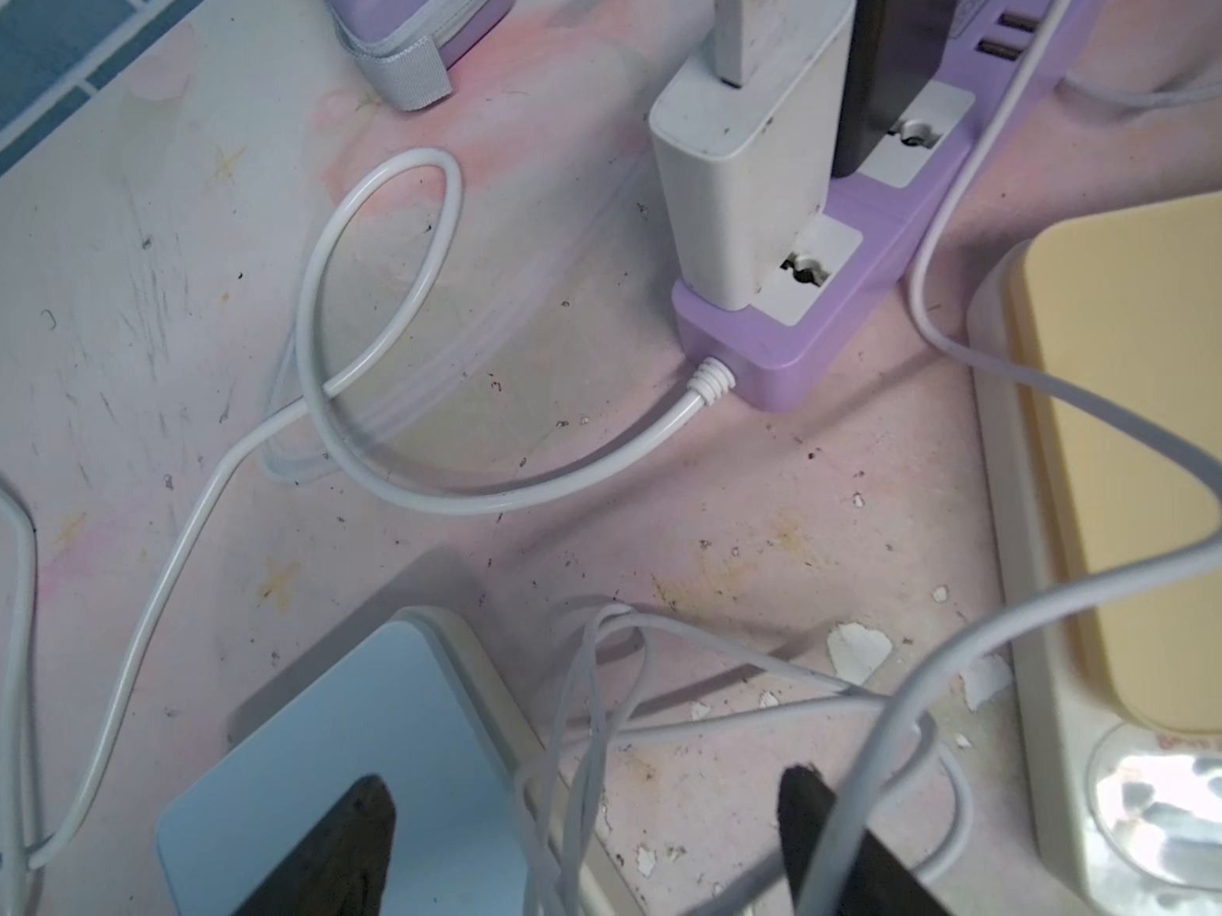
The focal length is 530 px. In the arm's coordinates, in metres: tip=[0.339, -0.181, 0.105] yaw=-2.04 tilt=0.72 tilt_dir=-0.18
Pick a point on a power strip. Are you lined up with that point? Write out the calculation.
Power strip: pixel (776, 341)
Where the gripper would land if lowered straight down: (647, 694)
Error right in the picture ≈ 0.046 m
Error up in the picture ≈ 0.100 m
Picture right, in the arm's axes = (cos(yaw), sin(yaw)) = (cos(-2.04), sin(-2.04)) = (-0.452, -0.892)
Picture up, in the arm's axes = (-sin(yaw), cos(yaw)) = (0.892, -0.452)
Move = error right × picture right + error up × picture up = 0.046 × (-0.452, -0.892) + 0.100 × (0.892, -0.452) = (0.068, -0.086) m
New position = tip + move = (0.339, -0.181) + (0.068, -0.086) = (0.407, -0.267) m
Distance to move = √(0.068² + (-0.086)²) = 0.110 m
Lined up (within 0.02 m)? 0.110 ≥ 0.02, so no
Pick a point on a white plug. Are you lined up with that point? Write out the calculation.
White plug: pixel (744, 144)
Where the gripper would land if lowered straight down: (647, 694)
Error right in the picture ≈ 0.036 m
Error up in the picture ≈ 0.116 m
Picture right, in the arm's axes = (cos(yaw), sin(yaw)) = (cos(-2.04), sin(-2.04)) = (-0.452, -0.892)
Picture up, in the arm's axes = (-sin(yaw), cos(yaw)) = (0.892, -0.452)
Move = error right × picture right + error up × picture up = 0.036 × (-0.452, -0.892) + 0.116 × (0.892, -0.452) = (0.087, -0.085) m
New position = tip + move = (0.339, -0.181) + (0.087, -0.085) = (0.426, -0.266) m
Distance to move = √(0.087² + (-0.085)²) = 0.122 m
Lined up (within 0.02 m)? 0.122 ≥ 0.02, so no
